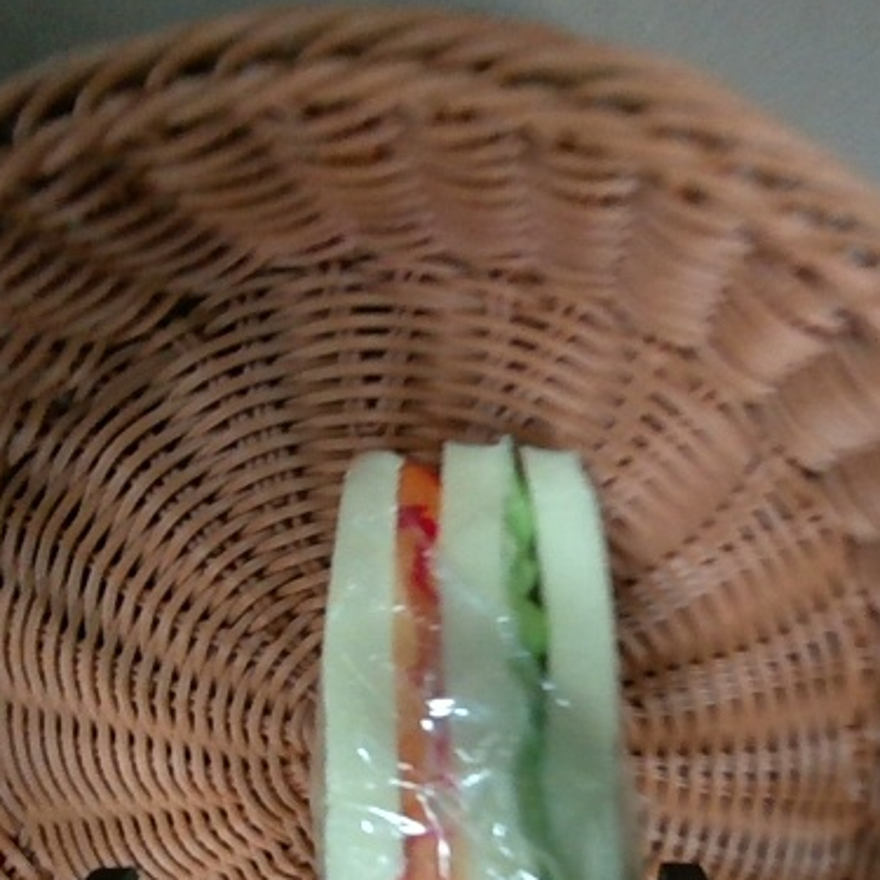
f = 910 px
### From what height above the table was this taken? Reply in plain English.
It's 19.6 cm up.

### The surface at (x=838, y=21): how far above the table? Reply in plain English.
Its height is 0.0 cm.

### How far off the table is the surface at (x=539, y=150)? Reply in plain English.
Its height is 3.1 cm.

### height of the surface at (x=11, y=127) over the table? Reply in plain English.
It's 4.4 cm up.

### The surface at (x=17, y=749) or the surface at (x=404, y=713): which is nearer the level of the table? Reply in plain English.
It's the surface at (x=17, y=749).

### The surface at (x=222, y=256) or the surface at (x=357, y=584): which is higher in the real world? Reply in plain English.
It's the surface at (x=357, y=584).

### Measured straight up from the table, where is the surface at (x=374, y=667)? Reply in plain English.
Its height is 5.4 cm.

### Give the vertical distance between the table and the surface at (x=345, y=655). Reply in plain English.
It's 5.3 cm up.

